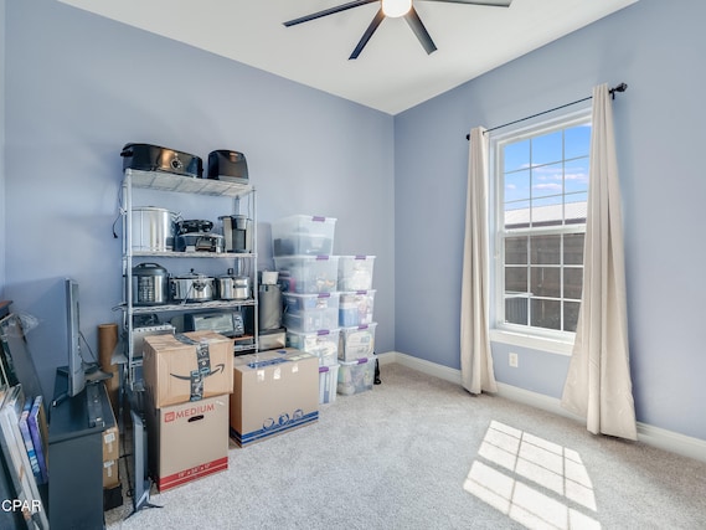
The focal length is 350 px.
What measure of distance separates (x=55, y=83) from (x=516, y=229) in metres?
3.73

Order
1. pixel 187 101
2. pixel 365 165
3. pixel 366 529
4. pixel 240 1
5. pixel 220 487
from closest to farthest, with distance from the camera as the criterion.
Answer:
pixel 366 529, pixel 220 487, pixel 240 1, pixel 187 101, pixel 365 165

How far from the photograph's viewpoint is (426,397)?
3.14 meters

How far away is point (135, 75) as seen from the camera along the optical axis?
2.65 metres

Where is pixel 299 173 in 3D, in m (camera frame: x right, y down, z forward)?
(-0.54, -0.92, 3.53)

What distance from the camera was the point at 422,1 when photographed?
237cm

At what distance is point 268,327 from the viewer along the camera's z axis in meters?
2.98

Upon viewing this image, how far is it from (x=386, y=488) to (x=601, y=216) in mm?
2247

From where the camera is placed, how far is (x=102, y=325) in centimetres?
247

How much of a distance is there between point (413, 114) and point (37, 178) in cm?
348

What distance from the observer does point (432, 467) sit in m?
2.07

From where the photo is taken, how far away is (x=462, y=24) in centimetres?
262

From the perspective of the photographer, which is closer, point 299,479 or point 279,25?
point 299,479

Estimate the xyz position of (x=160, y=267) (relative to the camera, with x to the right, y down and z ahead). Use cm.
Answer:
(-132, 2, 240)

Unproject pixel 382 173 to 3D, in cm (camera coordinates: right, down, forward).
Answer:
(36, -110, 423)

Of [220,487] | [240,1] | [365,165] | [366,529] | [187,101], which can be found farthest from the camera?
[365,165]

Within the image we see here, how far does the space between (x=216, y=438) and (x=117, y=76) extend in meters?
2.64

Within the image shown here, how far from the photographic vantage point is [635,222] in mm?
2420

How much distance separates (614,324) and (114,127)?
150 inches

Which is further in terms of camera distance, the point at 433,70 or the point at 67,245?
the point at 433,70

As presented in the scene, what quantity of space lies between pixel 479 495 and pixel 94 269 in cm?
284

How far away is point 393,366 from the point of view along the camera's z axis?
408 centimetres

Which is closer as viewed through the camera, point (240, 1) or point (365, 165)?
point (240, 1)
